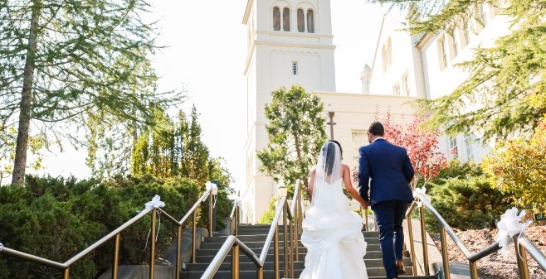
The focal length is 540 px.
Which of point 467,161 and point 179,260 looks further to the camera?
point 467,161

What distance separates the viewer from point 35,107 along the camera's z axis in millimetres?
9100

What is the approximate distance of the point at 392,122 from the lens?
68.7 feet

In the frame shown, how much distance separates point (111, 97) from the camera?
9914 mm

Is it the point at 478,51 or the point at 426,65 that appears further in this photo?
the point at 426,65

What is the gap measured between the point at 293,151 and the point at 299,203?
10.6m

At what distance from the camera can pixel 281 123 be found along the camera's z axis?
2024 centimetres

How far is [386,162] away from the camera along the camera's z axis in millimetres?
6127

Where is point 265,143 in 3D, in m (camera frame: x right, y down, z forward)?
(-0.45, 0.24, 30.88)

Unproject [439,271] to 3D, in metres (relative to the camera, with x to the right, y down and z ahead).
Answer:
(1.85, 1.48, 6.10)

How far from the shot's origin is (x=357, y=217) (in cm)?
601

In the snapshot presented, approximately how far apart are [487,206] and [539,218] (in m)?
1.73

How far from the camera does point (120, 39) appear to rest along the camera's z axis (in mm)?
10409

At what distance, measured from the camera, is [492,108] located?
10593 millimetres

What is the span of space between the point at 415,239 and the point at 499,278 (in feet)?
5.20

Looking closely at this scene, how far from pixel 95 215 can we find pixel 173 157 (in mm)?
10831

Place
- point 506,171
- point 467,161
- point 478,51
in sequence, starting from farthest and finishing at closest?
point 467,161, point 478,51, point 506,171

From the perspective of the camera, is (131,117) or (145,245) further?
(131,117)

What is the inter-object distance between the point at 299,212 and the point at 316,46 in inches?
1073

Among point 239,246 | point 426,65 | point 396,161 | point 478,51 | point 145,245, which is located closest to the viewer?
point 239,246

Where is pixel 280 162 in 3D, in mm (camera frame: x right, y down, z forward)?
(286, 854, 20012)

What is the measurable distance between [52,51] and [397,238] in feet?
21.5

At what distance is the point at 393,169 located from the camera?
611 centimetres
